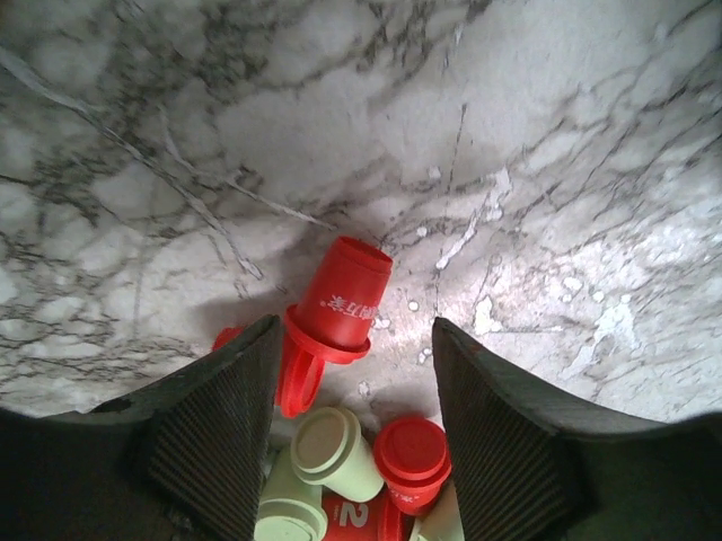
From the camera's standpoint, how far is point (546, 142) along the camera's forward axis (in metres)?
0.161

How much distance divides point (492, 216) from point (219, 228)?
0.361 feet

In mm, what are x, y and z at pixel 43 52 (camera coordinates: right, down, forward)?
(-112, -78, 154)

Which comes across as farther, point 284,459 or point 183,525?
point 284,459

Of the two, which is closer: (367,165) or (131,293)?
(367,165)

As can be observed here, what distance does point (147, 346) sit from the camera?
20.7 cm

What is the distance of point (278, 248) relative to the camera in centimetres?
18.3

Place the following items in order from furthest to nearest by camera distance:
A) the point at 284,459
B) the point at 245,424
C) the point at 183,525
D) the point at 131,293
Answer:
the point at 284,459 → the point at 131,293 → the point at 245,424 → the point at 183,525

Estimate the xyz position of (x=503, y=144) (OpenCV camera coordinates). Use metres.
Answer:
(0.053, -0.047, 0.162)

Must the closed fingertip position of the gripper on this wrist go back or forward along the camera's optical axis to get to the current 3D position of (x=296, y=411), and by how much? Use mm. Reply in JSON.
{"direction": "forward", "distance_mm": 32}

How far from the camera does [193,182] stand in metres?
0.172

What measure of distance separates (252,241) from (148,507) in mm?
129

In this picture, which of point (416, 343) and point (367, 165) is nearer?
point (367, 165)

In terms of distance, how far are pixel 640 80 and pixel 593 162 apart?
3.0 cm

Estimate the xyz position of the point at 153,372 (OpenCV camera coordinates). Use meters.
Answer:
(-0.100, 0.049, 0.213)

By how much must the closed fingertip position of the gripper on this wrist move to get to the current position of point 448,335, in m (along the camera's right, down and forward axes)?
(0.030, -0.001, -0.029)

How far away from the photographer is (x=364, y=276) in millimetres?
160

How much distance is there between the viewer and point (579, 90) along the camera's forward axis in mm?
154

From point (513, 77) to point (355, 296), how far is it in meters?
0.095

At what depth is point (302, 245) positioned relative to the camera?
182 millimetres

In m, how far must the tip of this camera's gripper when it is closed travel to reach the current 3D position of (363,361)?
0.061

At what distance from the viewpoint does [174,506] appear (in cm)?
6.8

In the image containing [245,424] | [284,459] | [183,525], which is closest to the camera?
[183,525]

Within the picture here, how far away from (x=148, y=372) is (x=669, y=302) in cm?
24.0

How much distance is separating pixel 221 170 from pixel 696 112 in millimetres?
174

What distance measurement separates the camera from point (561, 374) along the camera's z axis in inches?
8.09

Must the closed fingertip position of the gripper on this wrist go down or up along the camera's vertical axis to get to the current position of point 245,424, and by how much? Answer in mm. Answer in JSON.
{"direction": "down", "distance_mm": 17}
